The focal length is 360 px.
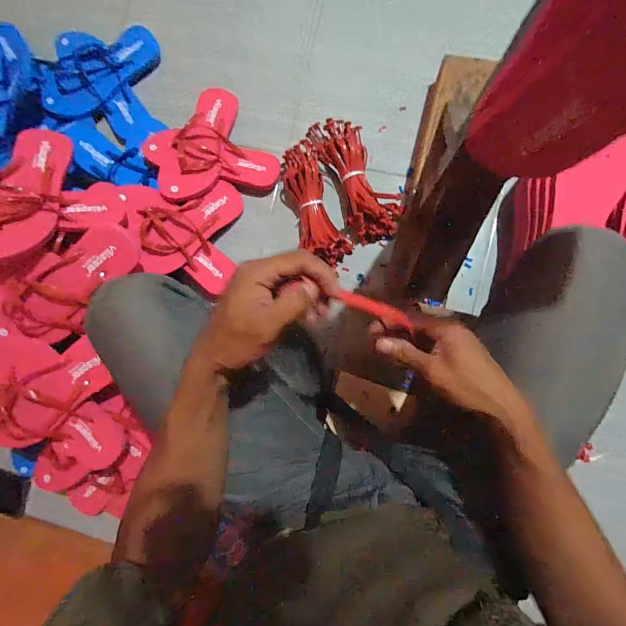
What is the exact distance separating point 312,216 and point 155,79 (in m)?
0.456

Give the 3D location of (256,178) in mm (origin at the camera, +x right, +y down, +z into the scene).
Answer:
(-104, -247, 660)

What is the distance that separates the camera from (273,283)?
0.246 metres

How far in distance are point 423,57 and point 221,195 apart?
43.1cm

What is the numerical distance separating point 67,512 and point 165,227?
0.619 m

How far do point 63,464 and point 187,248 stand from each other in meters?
0.408

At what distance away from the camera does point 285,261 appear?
0.817 ft

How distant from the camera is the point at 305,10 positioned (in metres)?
0.617

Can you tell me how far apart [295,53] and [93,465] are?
79.0 cm

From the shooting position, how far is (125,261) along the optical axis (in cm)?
54.7

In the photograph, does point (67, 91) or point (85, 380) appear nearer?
point (85, 380)

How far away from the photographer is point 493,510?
353 millimetres

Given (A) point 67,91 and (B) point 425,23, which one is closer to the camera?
(B) point 425,23

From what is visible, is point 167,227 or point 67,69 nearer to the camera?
point 167,227

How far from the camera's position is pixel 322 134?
636 millimetres

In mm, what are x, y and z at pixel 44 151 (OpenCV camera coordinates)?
(-404, -243, 541)

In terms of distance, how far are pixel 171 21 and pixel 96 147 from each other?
298 mm

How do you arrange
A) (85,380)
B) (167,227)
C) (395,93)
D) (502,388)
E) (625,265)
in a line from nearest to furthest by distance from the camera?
(502,388) < (625,265) < (85,380) < (167,227) < (395,93)

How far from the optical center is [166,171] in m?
0.620

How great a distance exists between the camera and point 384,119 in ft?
2.203

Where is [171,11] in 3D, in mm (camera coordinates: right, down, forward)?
(-271, -577, 688)

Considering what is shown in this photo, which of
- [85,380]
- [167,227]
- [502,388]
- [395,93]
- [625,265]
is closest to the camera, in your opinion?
[502,388]

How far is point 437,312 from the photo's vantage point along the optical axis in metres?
0.528
